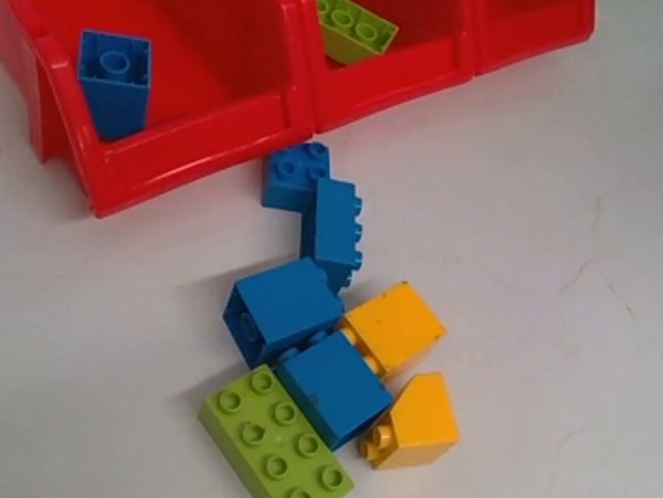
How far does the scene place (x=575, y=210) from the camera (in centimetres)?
44.7

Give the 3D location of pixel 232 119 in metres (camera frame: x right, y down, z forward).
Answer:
(-0.046, -0.059, 0.349)

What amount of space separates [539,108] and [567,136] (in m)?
0.03

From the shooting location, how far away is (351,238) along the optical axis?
34.6 cm

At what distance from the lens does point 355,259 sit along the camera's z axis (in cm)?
34.0

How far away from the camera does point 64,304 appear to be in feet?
1.05

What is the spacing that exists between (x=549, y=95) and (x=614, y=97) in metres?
0.06

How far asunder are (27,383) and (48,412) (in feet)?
0.05

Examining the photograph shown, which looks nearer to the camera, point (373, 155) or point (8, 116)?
point (8, 116)

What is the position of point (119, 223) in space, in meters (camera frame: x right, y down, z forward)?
(-0.099, -0.012, 0.350)

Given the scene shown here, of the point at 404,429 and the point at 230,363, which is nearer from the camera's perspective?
the point at 404,429

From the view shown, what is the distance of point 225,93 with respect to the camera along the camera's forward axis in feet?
1.33

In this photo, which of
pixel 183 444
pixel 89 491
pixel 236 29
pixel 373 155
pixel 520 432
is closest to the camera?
pixel 89 491

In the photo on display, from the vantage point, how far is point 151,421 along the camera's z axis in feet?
0.99

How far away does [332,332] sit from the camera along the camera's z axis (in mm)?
327

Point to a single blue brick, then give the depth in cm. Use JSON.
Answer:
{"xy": [113, 80], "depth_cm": 34.7}

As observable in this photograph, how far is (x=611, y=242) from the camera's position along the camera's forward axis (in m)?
0.44
